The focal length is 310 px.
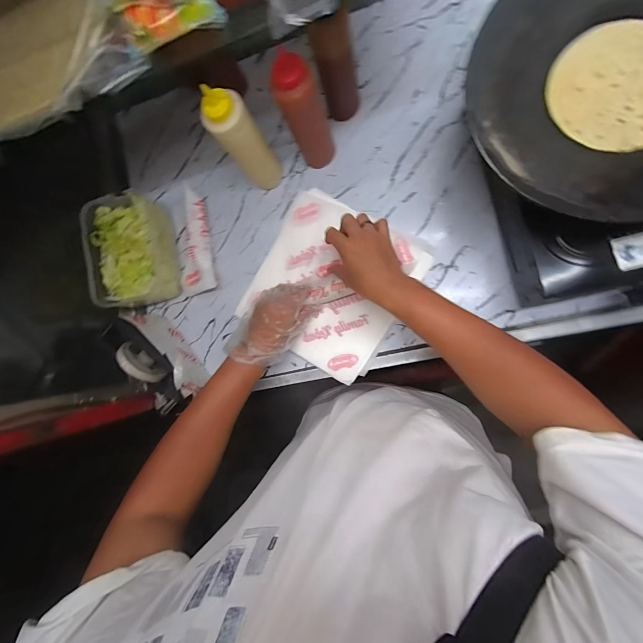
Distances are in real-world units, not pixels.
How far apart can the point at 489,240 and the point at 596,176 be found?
0.149m

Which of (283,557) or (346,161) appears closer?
(283,557)

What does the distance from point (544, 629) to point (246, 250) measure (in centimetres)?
57.3

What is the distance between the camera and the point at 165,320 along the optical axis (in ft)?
1.967

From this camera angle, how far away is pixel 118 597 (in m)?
0.249

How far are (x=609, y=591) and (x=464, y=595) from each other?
0.076 metres

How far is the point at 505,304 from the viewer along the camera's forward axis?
0.478 m

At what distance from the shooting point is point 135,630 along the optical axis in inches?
8.27

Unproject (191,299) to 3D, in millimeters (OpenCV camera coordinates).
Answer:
(-255, -42, 597)

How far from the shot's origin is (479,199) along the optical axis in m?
0.482

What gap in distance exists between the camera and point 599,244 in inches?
15.00

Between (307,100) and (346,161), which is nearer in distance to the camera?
(307,100)

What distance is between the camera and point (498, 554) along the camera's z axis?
0.194 meters

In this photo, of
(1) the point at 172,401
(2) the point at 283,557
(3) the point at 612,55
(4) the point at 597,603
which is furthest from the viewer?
(1) the point at 172,401

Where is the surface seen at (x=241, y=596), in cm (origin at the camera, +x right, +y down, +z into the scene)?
(-5.2, 17.8, 19.8)

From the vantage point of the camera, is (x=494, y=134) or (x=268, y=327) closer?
(x=494, y=134)

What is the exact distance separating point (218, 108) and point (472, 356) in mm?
439

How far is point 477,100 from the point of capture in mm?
364

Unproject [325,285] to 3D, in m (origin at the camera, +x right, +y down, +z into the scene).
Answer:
(0.007, -0.061, 0.508)

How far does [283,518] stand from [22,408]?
398 mm

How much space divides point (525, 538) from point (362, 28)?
0.724 meters

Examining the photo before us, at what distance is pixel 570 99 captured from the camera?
351 millimetres

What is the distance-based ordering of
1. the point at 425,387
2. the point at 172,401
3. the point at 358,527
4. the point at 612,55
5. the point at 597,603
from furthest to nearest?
the point at 425,387, the point at 172,401, the point at 612,55, the point at 358,527, the point at 597,603
